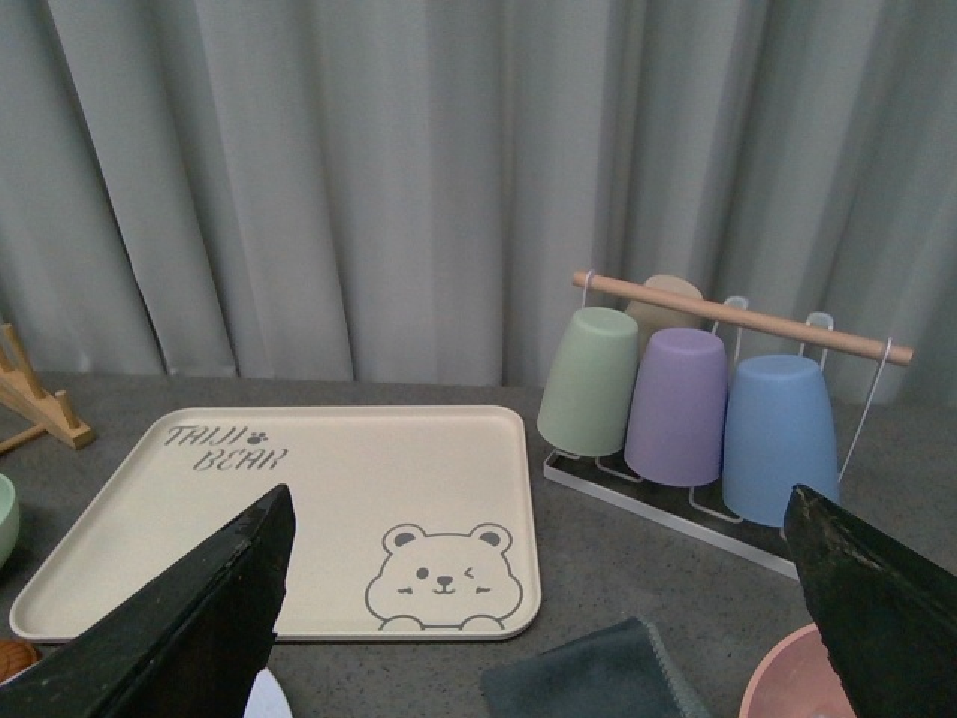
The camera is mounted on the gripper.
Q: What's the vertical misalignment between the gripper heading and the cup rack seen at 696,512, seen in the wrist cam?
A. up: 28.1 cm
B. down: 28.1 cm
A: B
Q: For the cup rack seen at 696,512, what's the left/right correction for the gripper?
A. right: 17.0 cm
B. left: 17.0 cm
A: A
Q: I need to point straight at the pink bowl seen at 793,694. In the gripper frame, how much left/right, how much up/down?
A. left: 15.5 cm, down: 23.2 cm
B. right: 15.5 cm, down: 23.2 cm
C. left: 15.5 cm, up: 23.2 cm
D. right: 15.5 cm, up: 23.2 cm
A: B
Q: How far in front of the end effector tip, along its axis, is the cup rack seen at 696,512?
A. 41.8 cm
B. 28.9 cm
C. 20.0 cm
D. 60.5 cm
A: B
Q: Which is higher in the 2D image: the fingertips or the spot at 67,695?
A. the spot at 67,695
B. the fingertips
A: B
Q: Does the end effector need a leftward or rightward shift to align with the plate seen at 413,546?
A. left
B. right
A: A
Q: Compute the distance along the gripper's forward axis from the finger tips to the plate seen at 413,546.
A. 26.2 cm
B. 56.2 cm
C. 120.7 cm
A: A
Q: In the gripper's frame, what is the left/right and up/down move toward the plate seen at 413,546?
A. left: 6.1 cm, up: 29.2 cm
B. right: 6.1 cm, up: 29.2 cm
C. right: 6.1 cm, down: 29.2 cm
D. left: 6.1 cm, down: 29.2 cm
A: D
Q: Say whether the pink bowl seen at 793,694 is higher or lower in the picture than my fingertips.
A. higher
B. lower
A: B
